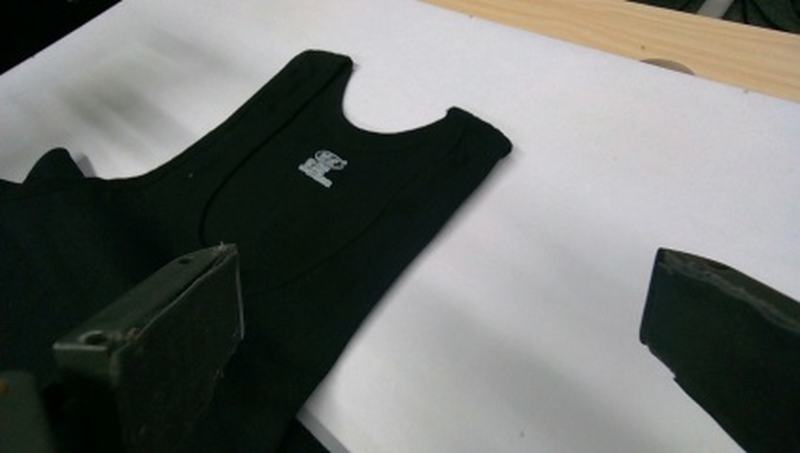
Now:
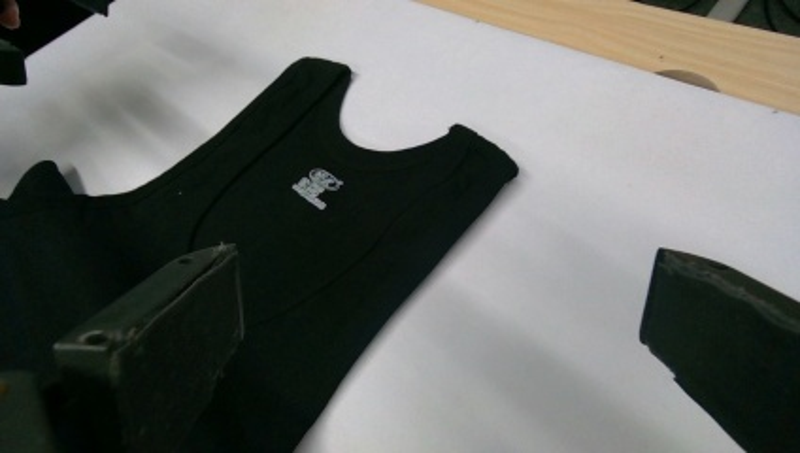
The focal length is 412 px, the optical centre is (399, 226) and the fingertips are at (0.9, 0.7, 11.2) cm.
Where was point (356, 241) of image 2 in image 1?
[361, 214]
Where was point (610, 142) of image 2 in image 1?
[597, 121]
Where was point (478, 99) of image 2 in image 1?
[473, 84]
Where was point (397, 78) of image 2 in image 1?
[396, 67]
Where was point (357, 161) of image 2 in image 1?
[360, 142]
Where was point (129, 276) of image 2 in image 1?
[144, 250]
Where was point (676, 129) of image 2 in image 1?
[657, 108]
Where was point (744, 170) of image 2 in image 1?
[719, 143]
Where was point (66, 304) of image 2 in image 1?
[85, 276]
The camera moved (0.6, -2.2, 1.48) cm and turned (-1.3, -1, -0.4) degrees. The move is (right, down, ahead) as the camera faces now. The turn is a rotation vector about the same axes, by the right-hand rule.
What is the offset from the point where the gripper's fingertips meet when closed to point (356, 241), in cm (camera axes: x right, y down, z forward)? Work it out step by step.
Same point in image 1: (361, 214)
Lens distortion: small
Without the rotation = (361, 214) rotated by (1.3, 1, 0.4) degrees = (368, 204)
Parallax in y = 204 - 241 = -37 px
Pixels from centre = 204 - 226 = -22 px
Depth = (focal length * move down - pixels from centre * move ahead) / parallax = (412 * (-2.2) - (-22) * 1.48) / (-37) = (-906.4 - (-32.56)) / (-37) = -873.84 / (-37) = 23.6 cm
Right of the camera = (x - centre x) * depth / focal length = (356 - 399) * 23.6 / 412 = -2.5 cm
Down from the camera = (y - centre y) * depth / focal length = (241 - 226) * 23.6 / 412 = 0.9 cm
From the fingertips = (right, down, depth) - fingertips = (-2.5, 0.9, 23.6) - (0.9, 0.7, 11.2) = (-3.4, 0.2, 12.4) cm
If I closed now, would that point be between the fingertips? no
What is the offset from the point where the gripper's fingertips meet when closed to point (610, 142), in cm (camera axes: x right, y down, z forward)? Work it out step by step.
Same point in image 1: (597, 121)
Lens distortion: small
Without the rotation = (597, 121) rotated by (1.3, 1, 0.4) degrees = (608, 111)
Parallax in y = 111 - 142 = -31 px
Pixels from centre = 111 - 226 = -115 px
Depth = (focal length * move down - pixels from centre * move ahead) / parallax = (412 * (-2.2) - (-115) * 1.48) / (-31) = (-906.4 - (-170.2)) / (-31) = -736.2 / (-31) = 23.7 cm
Right of the camera = (x - centre x) * depth / focal length = (610 - 399) * 23.7 / 412 = 12.1 cm
Down from the camera = (y - centre y) * depth / focal length = (142 - 226) * 23.7 / 412 = -4.8 cm
From the fingertips = (right, down, depth) - fingertips = (12.1, -4.8, 23.7) - (0.9, 0.7, 11.2) = (11.2, -5.5, 12.5) cm
If I closed now, would that point be between the fingertips? no
